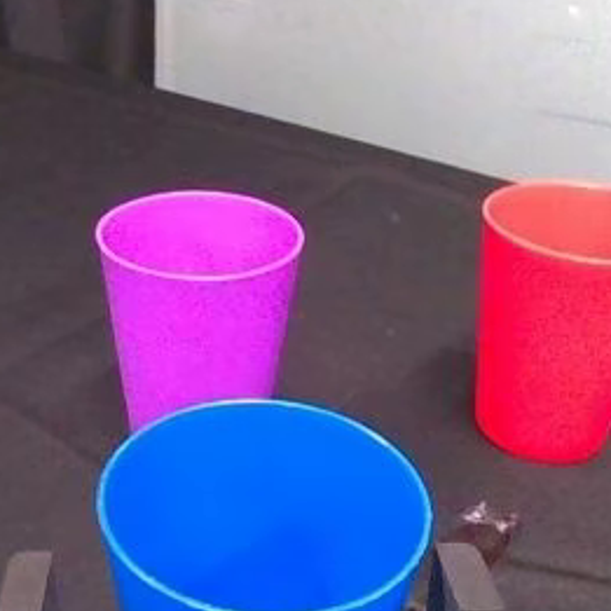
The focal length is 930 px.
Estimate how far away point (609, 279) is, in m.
0.27
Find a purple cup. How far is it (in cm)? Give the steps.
Pixel: (200, 305)
Edges: (111, 318), (293, 284)
Size in the image = √((293 − 111)² + (318 − 284)²) = 185 px
True size ≈ 5.6 cm
Distance = focal length × true size / size in the image = 930 × 5.6 / 185 = 28.2 cm
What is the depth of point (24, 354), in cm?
37.3
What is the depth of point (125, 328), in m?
0.28
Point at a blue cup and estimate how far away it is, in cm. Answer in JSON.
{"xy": [261, 586], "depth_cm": 22.7}
